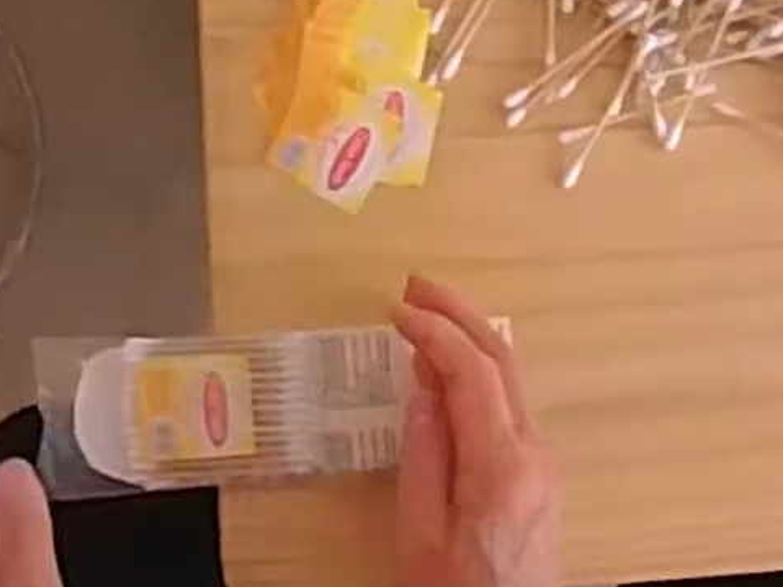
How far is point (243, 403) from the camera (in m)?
0.488
